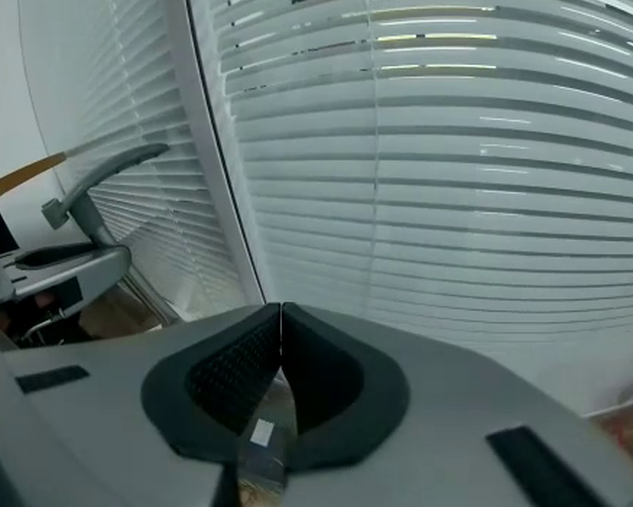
Prompt: Distance to the surface at x=356, y=263 exceeds distance to the surface at x=451, y=136 by how much? (Unit: millimetres)
Response: 111 millimeters.

Prompt: Is it the surface at x=208, y=224 or the surface at x=221, y=179 that's farther from the camera?
Response: The surface at x=208, y=224.

Prompt: Looking at this photo, what's the depth of the surface at x=444, y=168? (Unit: millimetres)
Response: 163 millimeters.

Prompt: depth of the surface at x=309, y=163
(Unit: millimetres)
Response: 198 millimeters.

Prompt: How far is the surface at x=221, y=179 to the surface at x=356, y=263? (Unit: millimetres)
Response: 185 millimeters.

Prompt: Depth to the surface at x=140, y=61, please. (Unit: millimetres)
Response: 157 millimeters.

Prompt: If you stretched a string from the surface at x=451, y=136 straight to the surface at x=208, y=224, how long would it be? (Unit: millimetres)
Response: 315 millimeters.

